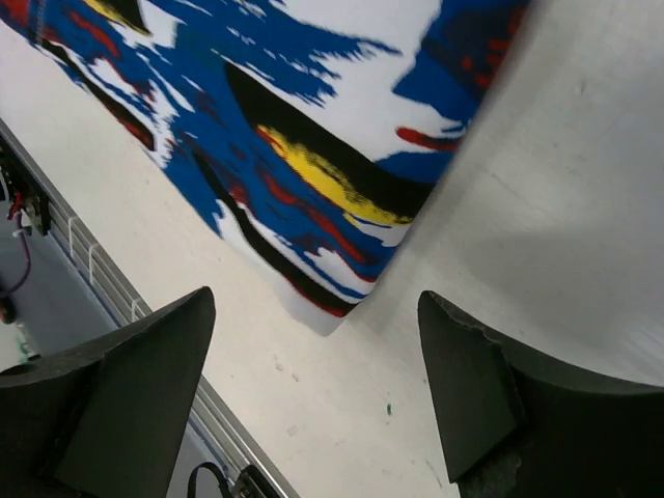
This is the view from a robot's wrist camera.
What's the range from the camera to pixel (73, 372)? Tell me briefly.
Somewhere near 0.072 meters.

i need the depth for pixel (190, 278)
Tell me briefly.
Roughly 0.320 meters from the viewpoint.

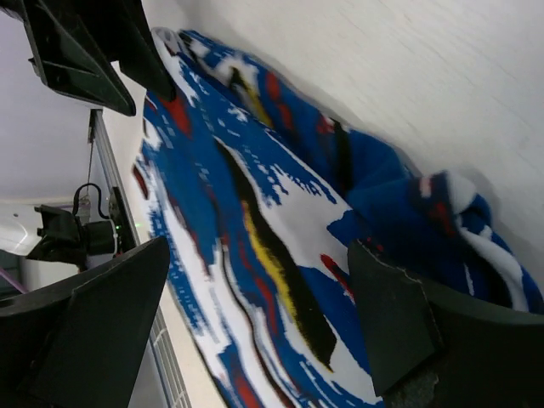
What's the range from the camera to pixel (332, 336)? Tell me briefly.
Somewhere near 0.161 meters.

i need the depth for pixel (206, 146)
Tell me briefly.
Roughly 0.250 meters from the viewpoint.

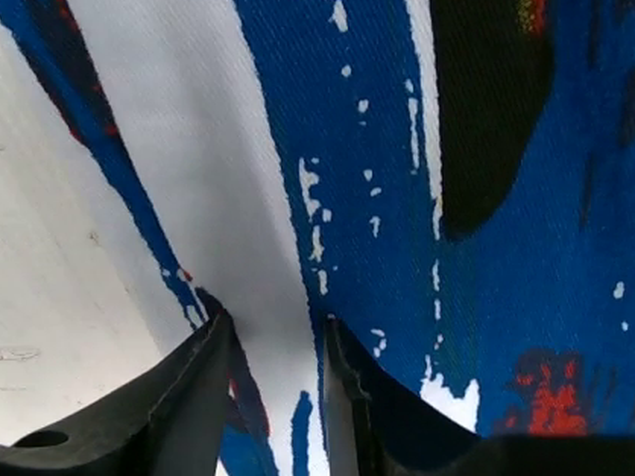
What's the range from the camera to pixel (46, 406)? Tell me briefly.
Somewhere near 0.177 meters.

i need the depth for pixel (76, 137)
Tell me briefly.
Roughly 0.122 meters from the viewpoint.

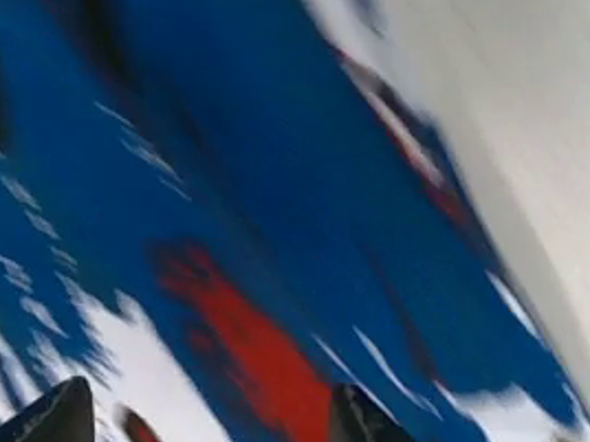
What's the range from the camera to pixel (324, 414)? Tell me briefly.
Somewhere near 0.242 meters.

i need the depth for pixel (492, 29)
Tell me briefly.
Roughly 0.189 meters from the viewpoint.

